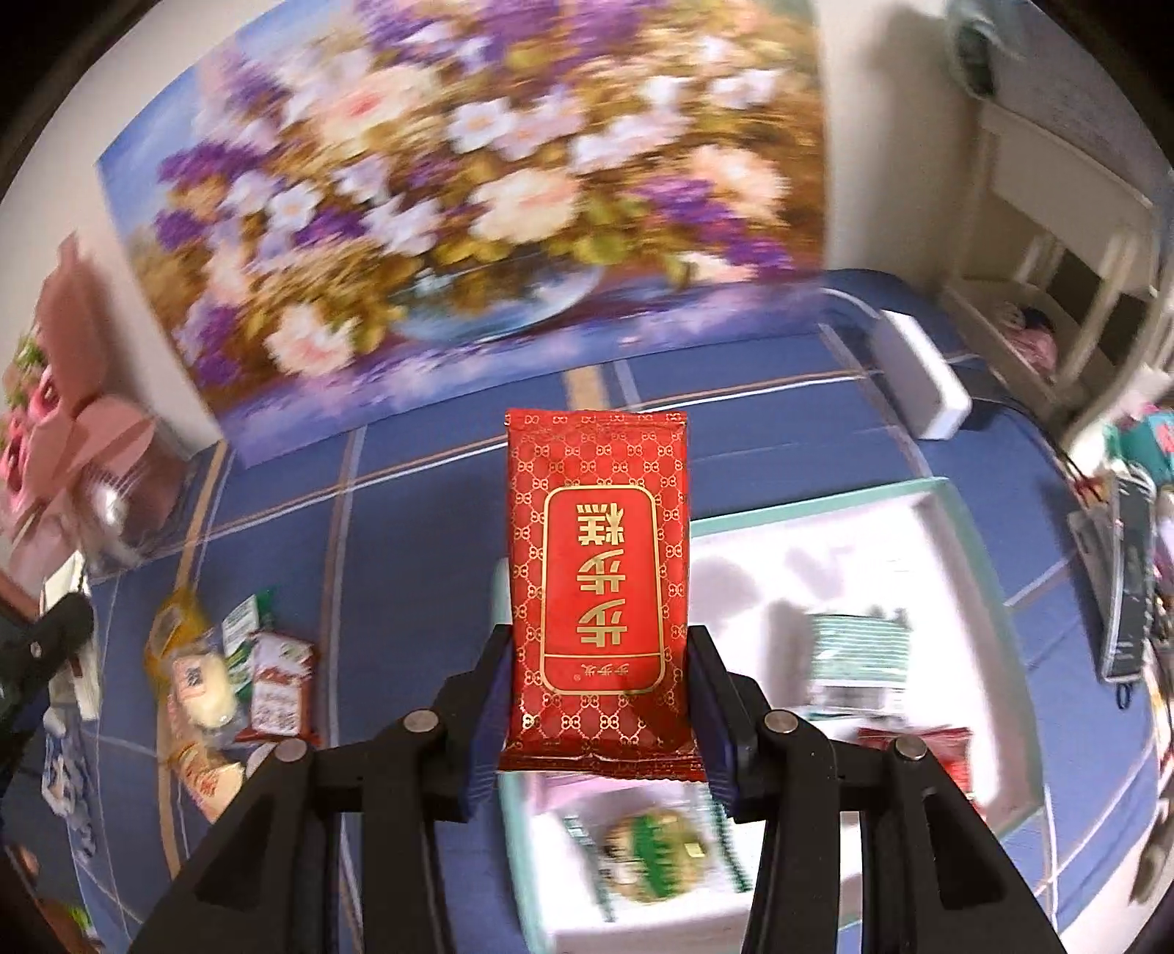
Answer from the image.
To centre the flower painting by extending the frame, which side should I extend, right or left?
left

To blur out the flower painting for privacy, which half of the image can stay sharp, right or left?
right

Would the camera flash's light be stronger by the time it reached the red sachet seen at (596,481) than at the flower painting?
yes

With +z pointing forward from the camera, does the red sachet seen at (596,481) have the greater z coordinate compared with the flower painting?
no

